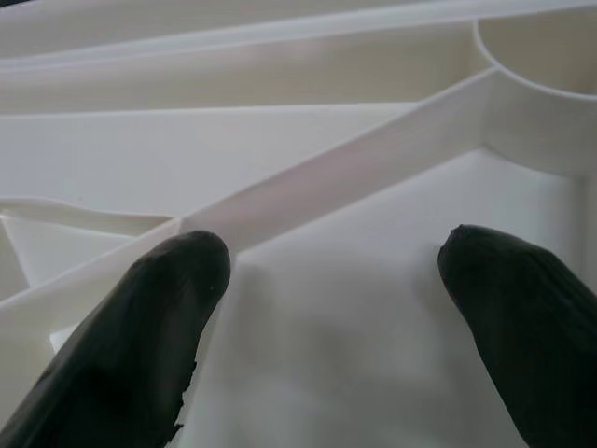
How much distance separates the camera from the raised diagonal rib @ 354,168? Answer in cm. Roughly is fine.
11

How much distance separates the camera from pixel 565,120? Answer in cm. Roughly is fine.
10

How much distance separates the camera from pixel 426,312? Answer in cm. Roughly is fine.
10

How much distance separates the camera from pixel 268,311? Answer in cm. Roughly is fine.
12

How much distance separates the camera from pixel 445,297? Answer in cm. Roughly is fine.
10

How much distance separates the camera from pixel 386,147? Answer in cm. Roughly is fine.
11

